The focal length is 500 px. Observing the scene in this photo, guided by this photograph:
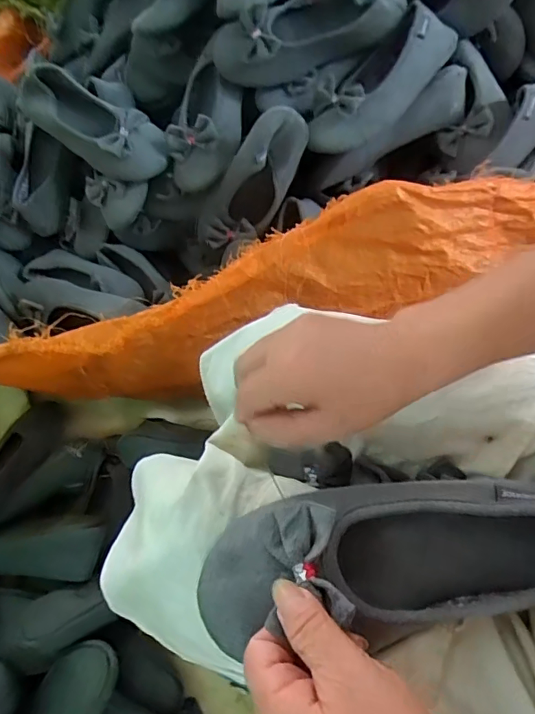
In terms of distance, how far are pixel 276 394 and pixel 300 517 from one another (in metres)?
0.07

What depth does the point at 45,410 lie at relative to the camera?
84.5 cm

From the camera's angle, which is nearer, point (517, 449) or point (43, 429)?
point (517, 449)

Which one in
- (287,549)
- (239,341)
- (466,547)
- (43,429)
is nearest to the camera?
(287,549)

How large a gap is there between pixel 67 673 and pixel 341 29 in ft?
2.96

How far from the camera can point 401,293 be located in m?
0.63

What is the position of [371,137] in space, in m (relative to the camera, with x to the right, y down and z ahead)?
(0.136, -0.287, 0.661)

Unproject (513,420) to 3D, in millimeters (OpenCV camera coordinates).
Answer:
(179, 46, 367)

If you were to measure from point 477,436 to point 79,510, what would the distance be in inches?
24.27

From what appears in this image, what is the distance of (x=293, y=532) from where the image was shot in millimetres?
290

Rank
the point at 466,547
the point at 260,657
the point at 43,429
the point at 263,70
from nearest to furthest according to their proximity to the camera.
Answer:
the point at 260,657 → the point at 466,547 → the point at 263,70 → the point at 43,429

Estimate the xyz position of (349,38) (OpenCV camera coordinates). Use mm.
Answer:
(110, -425, 674)

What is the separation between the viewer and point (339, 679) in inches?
8.70

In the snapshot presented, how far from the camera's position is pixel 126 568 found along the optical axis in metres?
0.37

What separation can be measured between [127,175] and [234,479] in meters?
0.53

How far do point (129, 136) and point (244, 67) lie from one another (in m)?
0.18

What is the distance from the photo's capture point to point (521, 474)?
1.192 ft

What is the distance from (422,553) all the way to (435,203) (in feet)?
1.31

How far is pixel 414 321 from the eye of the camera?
316mm

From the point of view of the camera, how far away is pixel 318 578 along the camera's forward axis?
0.910ft

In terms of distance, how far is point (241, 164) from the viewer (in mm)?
666

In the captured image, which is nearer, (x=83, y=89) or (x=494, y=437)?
(x=494, y=437)

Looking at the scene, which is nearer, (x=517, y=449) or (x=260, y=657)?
(x=260, y=657)
